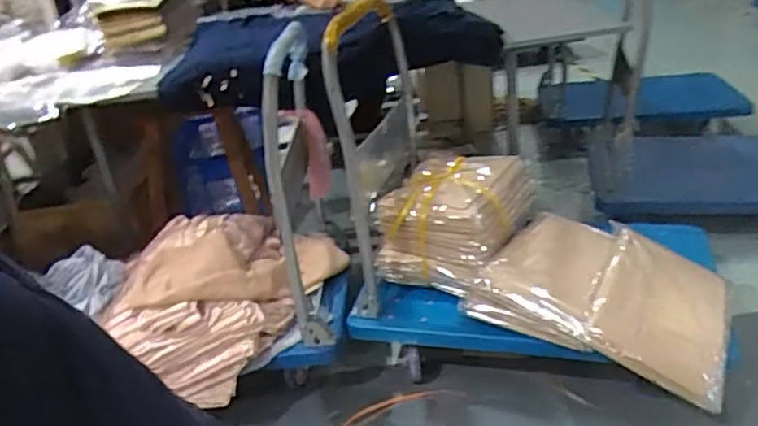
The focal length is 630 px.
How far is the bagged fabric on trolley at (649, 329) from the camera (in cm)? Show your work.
Edges: (611, 222), (720, 412)
Physical size ≈ 46.4 cm
Size in the image = √((720 - 611)² + (412 - 222)²) = 219 px
Depth = focal length × physical size / size in the image = 630 × 46.4 / 219 = 133.5 cm
